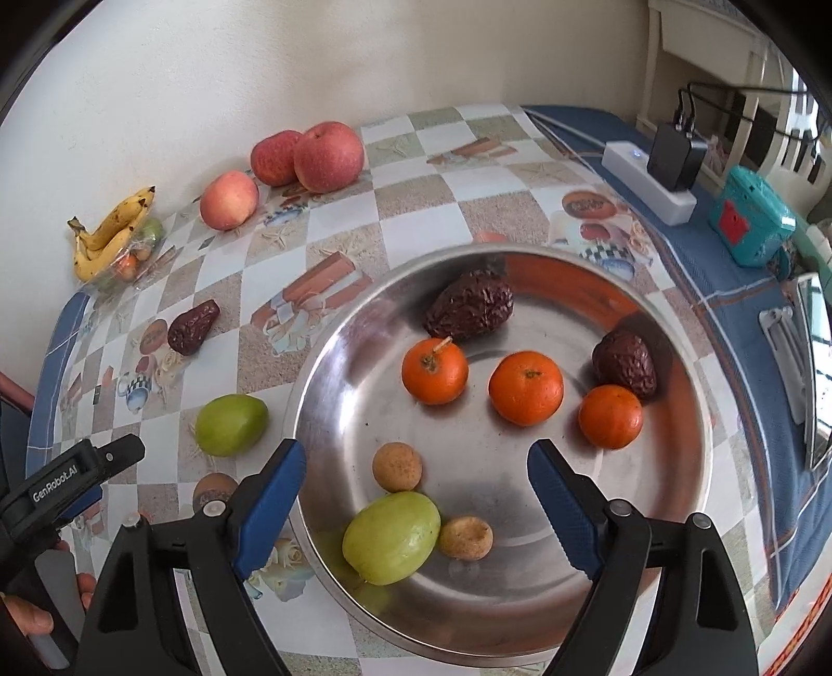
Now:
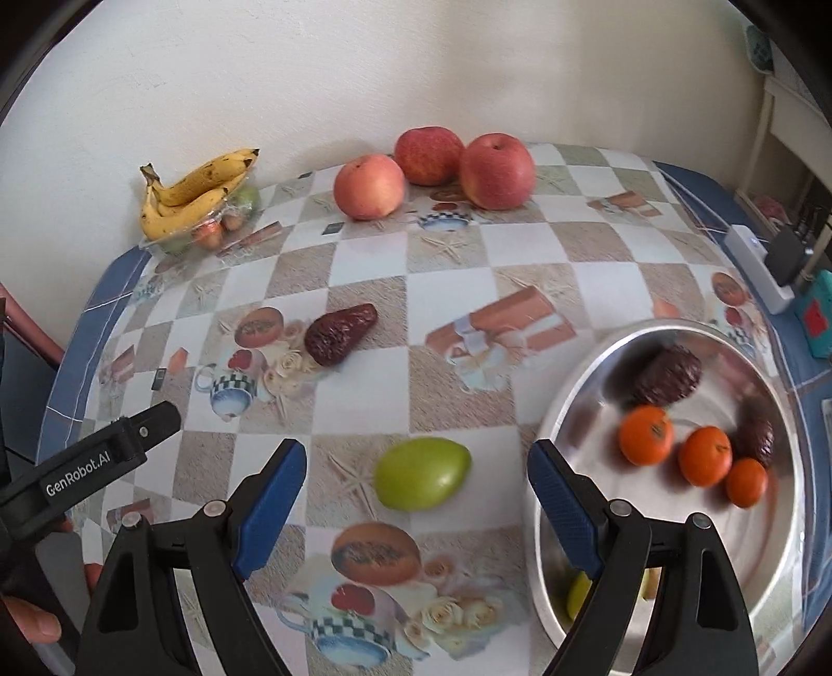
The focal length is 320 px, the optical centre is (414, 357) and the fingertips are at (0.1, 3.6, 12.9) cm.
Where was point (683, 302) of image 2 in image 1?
[516, 229]
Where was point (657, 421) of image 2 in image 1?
[429, 353]
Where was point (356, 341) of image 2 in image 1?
[206, 332]
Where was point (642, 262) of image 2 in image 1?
[465, 200]
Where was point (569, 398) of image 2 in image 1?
[328, 344]
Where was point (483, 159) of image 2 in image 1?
[304, 151]
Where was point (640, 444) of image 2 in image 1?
[412, 379]
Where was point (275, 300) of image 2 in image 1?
[163, 312]
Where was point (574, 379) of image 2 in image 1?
[334, 326]
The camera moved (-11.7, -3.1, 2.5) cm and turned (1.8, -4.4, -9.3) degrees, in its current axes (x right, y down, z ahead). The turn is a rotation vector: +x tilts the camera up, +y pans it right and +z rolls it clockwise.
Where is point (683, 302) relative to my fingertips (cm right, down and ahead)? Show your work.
Match in image 1: (516, 229)
Lens distortion: too large to triangulate
Depth ≈ 19.8 cm
Right of the camera ≈ 22.9 cm
Down from the camera ≈ -4.7 cm
From the fingertips = (right, down, depth) - fingertips = (22.9, -4.7, 19.8) - (0.1, 3.6, 12.9) = (22.8, -8.3, 6.9) cm
Would the fingertips close on that exact spot? no
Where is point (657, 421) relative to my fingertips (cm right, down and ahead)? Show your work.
Match in image 1: (429, 353)
Lens distortion: too large to triangulate
Depth ≈ 14.0 cm
Right of the camera ≈ 13.7 cm
Down from the camera ≈ 3.7 cm
From the fingertips = (right, down, depth) - fingertips = (13.7, 3.7, 14.0) - (0.1, 3.6, 12.9) = (13.6, 0.1, 1.1) cm
Would the fingertips close on that exact spot? no
